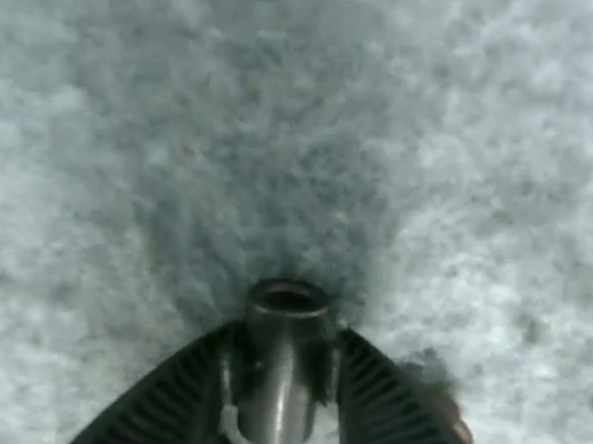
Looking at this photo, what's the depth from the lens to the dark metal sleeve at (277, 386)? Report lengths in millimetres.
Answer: 104
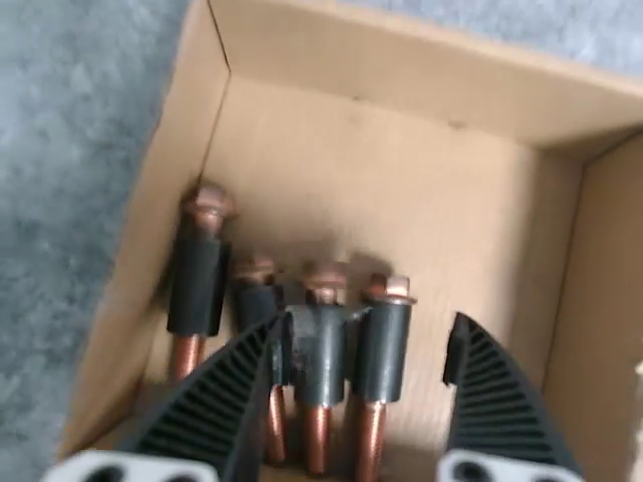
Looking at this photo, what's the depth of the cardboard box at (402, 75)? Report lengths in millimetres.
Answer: 158
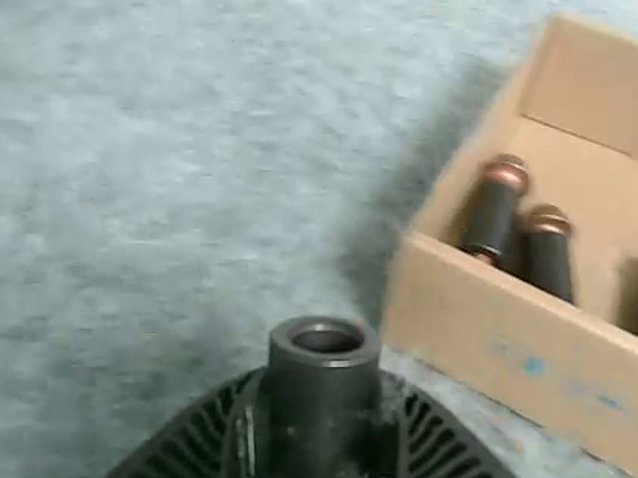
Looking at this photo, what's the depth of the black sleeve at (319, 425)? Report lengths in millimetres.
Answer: 114
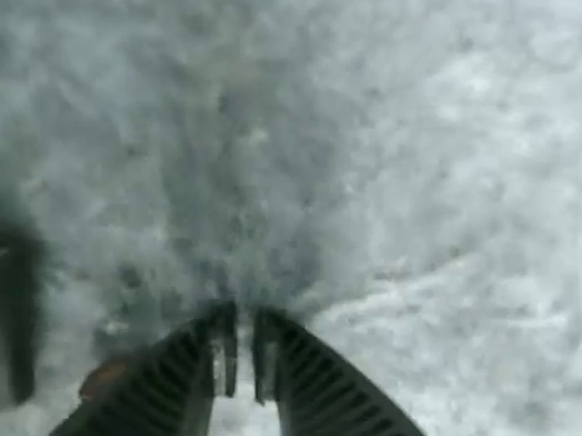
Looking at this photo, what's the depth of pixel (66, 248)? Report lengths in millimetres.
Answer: 117
